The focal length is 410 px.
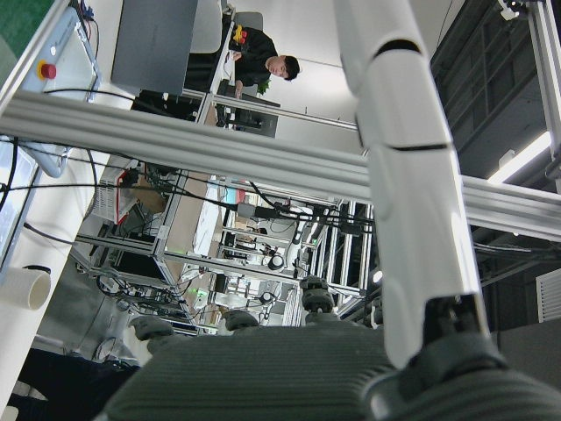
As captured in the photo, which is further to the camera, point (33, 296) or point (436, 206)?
point (33, 296)

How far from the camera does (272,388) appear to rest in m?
0.073

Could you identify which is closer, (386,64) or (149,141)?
(386,64)

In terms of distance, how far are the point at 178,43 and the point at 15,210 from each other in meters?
0.659

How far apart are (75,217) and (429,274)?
127.9 centimetres

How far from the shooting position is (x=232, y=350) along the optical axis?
0.085 metres

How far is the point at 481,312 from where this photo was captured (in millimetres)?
69

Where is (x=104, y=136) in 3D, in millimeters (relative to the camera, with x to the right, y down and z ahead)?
(-235, -102, 539)

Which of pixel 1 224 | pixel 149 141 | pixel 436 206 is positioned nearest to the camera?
pixel 436 206

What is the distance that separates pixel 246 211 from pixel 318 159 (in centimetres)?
12.4

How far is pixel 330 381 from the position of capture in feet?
0.245

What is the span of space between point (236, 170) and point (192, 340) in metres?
0.471

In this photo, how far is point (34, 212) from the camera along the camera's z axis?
3.186ft

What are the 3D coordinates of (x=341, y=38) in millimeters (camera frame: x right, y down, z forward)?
(15, -44, 101)

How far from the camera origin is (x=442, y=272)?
0.070 metres

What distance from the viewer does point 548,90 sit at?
64.5 cm

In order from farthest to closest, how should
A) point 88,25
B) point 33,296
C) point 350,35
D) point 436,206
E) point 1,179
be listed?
point 88,25
point 33,296
point 1,179
point 350,35
point 436,206

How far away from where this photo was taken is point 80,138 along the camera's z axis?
1.762 ft

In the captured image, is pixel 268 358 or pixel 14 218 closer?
pixel 268 358

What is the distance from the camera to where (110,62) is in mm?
1218

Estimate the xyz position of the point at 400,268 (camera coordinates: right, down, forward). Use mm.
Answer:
(22, 10, 76)

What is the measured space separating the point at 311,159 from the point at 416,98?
1.549ft

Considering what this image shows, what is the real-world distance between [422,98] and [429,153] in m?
0.013
